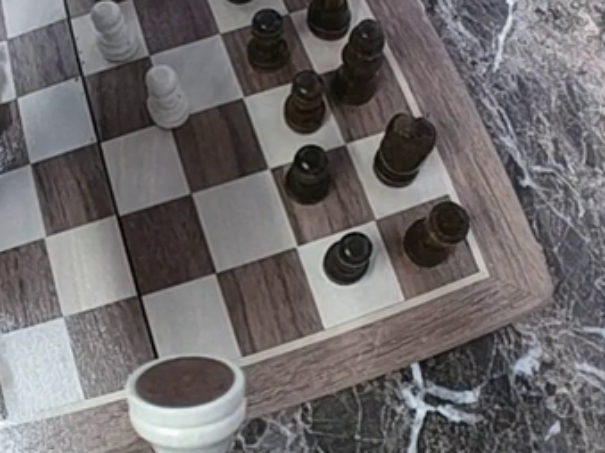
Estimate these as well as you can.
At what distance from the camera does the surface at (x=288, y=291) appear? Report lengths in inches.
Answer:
Around 8.3 inches
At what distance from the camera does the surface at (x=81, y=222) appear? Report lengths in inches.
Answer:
Around 8.4 inches
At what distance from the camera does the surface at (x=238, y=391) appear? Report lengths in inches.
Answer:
Around 3.2 inches
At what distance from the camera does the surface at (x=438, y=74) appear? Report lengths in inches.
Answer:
Around 9.3 inches
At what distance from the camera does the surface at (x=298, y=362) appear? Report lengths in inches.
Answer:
Around 8.1 inches
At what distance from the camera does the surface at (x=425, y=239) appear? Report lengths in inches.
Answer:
Around 8.0 inches
